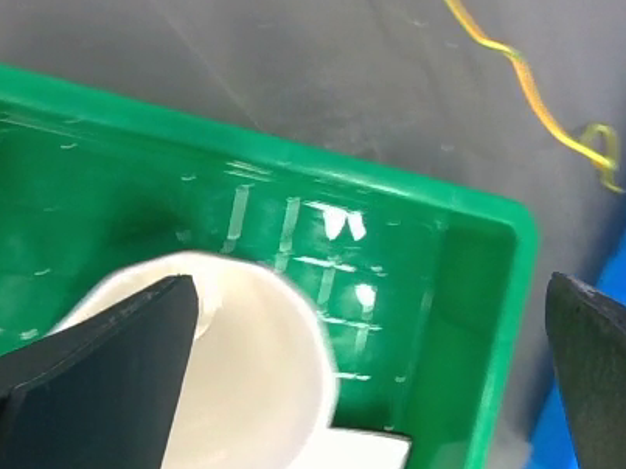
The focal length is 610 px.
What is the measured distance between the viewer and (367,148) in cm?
30.4

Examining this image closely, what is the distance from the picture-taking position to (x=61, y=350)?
100mm

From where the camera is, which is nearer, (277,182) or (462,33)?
(277,182)

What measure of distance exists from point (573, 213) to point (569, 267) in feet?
0.108

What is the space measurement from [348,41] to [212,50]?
0.067m

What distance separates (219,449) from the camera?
185 millimetres

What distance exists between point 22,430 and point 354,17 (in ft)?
0.841

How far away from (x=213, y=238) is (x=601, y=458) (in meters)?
0.204

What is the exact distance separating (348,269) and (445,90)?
0.107m

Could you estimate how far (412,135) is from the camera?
0.311m

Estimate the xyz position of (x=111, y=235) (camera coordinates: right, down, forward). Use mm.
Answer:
(-87, 0, 270)

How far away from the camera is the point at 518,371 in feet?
1.152

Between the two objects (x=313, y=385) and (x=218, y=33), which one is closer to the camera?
(x=313, y=385)

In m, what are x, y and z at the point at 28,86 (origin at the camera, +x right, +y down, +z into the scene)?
(-0.091, -0.048, 0.200)

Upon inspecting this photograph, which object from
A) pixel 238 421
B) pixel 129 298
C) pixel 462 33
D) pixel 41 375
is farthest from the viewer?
pixel 462 33

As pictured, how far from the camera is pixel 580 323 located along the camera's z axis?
0.121m

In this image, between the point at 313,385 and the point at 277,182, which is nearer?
the point at 313,385

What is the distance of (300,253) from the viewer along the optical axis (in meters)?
0.298

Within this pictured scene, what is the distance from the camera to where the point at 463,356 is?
290 millimetres

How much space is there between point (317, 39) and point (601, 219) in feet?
0.672

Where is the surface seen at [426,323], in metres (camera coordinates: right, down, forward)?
(0.061, 0.047, 0.321)

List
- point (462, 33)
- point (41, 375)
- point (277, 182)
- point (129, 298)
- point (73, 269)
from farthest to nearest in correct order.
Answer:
point (462, 33) > point (277, 182) > point (73, 269) > point (129, 298) > point (41, 375)

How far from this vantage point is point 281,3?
0.924 feet
